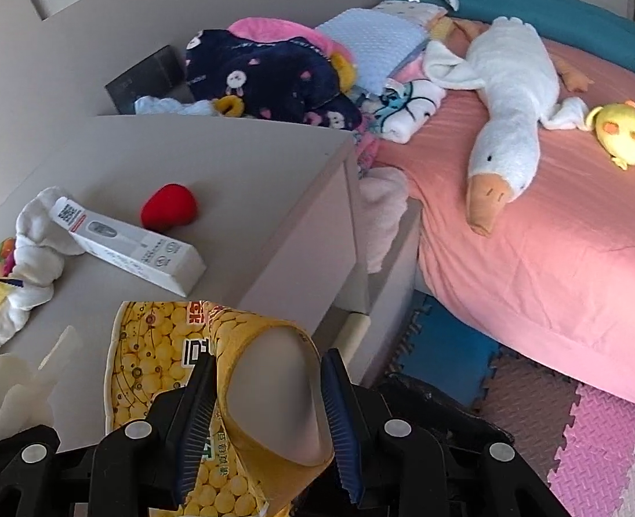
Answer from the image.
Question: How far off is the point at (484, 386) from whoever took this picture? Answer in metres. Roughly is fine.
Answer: 0.84 m.

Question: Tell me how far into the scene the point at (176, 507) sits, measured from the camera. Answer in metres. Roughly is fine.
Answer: 0.06 m.

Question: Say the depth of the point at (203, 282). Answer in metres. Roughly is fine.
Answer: 0.23 m.

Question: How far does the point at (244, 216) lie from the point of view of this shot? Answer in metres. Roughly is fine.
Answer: 0.27 m.

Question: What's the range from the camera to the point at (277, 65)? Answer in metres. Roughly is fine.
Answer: 0.51 m.

